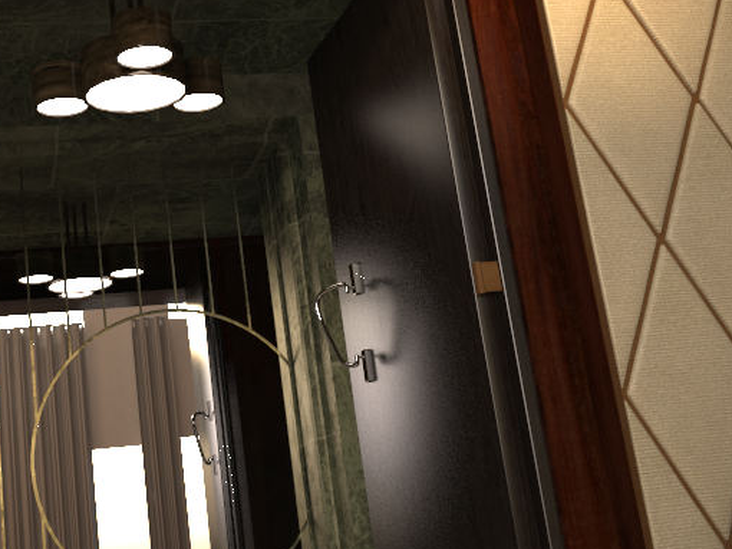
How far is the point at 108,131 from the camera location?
13.2 ft

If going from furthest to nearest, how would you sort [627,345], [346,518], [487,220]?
1. [346,518]
2. [487,220]
3. [627,345]

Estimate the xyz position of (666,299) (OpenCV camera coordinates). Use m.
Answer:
(0.58, 0.05, 2.52)

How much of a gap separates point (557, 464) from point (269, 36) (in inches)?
73.2

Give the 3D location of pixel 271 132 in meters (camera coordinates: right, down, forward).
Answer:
(-0.31, -0.47, 4.23)

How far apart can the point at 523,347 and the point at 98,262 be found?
6.56 feet

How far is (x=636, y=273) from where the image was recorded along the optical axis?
8.27ft

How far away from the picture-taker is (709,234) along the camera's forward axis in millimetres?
2580

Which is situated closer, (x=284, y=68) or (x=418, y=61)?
(x=418, y=61)

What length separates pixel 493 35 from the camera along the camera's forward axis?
8.92ft

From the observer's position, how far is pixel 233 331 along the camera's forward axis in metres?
4.25

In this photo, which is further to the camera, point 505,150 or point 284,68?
point 284,68

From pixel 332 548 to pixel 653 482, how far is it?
5.69 feet

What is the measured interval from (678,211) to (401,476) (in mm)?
912

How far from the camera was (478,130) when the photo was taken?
2.68 metres

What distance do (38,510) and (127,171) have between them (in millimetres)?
1143

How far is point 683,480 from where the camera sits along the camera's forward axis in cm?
245

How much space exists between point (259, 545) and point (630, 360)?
76.9 inches

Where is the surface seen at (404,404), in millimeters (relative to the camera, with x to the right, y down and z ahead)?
(86, 296, 2972)

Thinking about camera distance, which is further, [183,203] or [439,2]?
[183,203]

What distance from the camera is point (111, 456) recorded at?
404 centimetres

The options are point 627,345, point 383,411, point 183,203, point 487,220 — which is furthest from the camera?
point 183,203

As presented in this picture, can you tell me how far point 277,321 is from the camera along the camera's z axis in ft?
14.1
